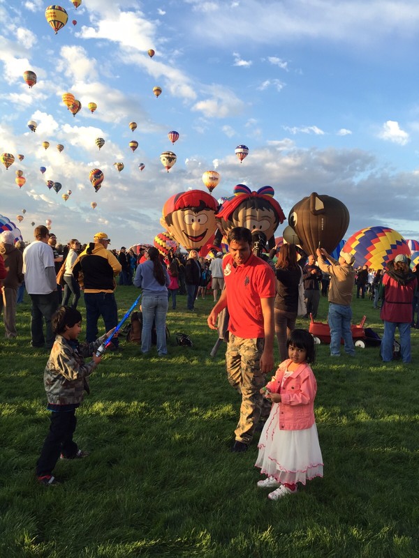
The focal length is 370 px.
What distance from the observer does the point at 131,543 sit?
8.36ft

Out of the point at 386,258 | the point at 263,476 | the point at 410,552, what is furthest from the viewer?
the point at 386,258

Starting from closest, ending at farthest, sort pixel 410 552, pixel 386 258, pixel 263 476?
pixel 410 552 → pixel 263 476 → pixel 386 258

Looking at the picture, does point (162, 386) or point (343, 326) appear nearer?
point (162, 386)

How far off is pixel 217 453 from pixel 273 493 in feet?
2.71

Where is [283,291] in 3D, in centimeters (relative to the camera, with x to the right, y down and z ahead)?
(128, 21, 649)

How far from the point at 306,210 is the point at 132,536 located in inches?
582

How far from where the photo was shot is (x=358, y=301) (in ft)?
77.1

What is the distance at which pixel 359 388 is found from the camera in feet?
19.9

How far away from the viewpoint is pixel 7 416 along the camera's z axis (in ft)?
14.3

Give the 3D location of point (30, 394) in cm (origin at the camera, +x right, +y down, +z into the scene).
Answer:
(-244, 157, 510)

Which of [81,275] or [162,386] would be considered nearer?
[162,386]

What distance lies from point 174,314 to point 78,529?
1010 centimetres

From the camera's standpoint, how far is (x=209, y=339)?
9.25 m

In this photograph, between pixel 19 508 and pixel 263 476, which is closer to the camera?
pixel 19 508

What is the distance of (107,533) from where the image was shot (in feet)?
8.57

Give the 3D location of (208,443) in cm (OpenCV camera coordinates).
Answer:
(-1, 175, 397)

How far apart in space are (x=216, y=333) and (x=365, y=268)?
18.5 m

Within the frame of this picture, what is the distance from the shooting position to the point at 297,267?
659 centimetres

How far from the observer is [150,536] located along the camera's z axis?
2.63m

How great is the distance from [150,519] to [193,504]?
36 centimetres

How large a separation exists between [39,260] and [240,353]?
4779 mm

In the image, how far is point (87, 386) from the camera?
11.2 feet
